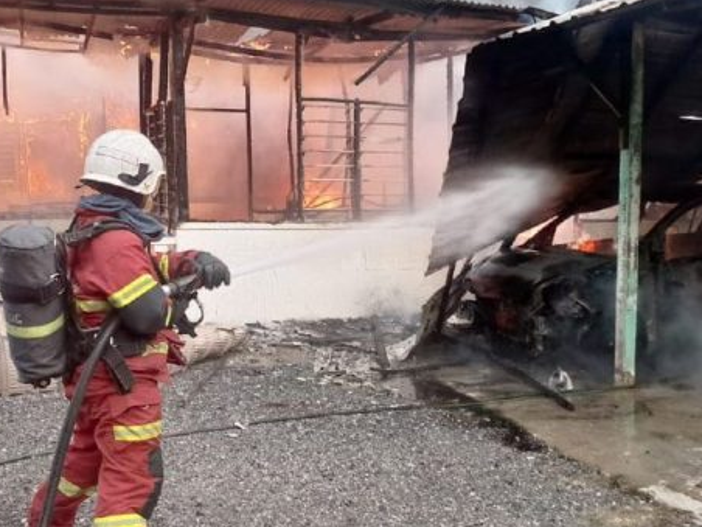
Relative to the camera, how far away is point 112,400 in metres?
2.86

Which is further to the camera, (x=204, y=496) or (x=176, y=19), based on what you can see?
(x=176, y=19)

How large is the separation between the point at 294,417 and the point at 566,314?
266cm

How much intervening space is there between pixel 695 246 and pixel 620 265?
1392mm

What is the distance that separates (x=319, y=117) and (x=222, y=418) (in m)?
10.4

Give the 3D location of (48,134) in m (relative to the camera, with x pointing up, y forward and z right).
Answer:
(2.81, 16.14, -6.56)

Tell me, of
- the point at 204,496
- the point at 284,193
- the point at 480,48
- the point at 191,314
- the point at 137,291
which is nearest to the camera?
the point at 137,291

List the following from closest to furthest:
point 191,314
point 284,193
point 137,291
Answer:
point 137,291 < point 191,314 < point 284,193

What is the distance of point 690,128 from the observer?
293 inches

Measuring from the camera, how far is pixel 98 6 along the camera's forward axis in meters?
9.13

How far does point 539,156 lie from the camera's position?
6.97m

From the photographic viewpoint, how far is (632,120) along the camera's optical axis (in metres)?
5.88

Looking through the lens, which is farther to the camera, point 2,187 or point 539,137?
point 2,187

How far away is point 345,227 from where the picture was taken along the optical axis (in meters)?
10.2

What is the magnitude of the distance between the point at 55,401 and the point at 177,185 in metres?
3.90

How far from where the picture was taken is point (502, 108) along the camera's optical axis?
651 centimetres

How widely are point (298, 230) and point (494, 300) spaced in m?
3.52

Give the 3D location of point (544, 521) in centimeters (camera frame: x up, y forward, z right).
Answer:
(-127, 364, 96)

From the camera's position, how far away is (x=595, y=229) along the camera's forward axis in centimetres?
1186

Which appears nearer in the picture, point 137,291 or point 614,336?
point 137,291

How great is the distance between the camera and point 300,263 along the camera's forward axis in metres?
9.64

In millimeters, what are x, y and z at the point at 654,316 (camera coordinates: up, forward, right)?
(-478, 6618, 2760)

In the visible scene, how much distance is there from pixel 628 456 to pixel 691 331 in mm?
2735
